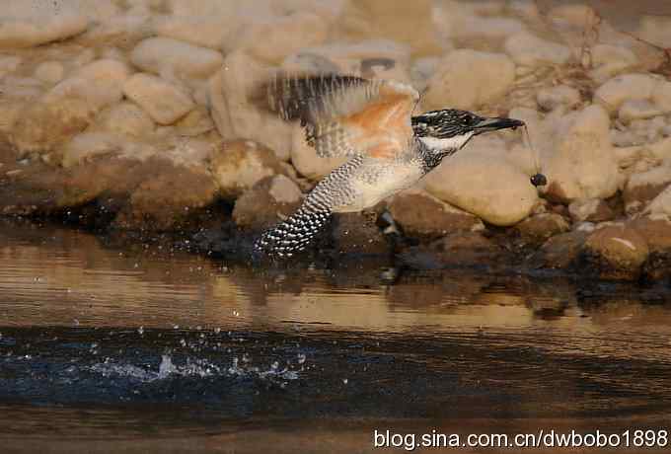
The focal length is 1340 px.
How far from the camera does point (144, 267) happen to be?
1141 centimetres

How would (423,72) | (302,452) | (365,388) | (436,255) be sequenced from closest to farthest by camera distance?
(302,452) → (365,388) → (436,255) → (423,72)

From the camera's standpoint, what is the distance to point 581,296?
1088cm

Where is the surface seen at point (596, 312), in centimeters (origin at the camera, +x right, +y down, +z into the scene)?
(198, 65, 1019)

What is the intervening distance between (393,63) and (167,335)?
20.5 ft

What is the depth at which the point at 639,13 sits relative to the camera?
15461 millimetres

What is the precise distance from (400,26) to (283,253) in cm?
736

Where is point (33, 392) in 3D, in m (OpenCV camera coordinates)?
(-1.60, 0.88, 7.10)

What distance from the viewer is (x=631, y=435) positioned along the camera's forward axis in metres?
6.65

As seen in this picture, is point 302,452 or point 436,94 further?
point 436,94

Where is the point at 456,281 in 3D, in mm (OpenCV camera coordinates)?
(1030, 467, 11422)

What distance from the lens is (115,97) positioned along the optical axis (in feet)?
48.1

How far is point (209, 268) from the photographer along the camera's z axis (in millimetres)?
11625

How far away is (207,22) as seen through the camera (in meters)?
15.4

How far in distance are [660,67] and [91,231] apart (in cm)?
627

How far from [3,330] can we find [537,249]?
17.7ft

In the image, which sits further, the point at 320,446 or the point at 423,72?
the point at 423,72

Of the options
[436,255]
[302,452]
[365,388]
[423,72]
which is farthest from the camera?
[423,72]

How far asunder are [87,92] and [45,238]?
2423 mm

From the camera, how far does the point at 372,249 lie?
1242 centimetres

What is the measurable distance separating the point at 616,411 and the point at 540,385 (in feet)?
2.13

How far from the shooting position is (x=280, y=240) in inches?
336

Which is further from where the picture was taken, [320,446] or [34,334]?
[34,334]
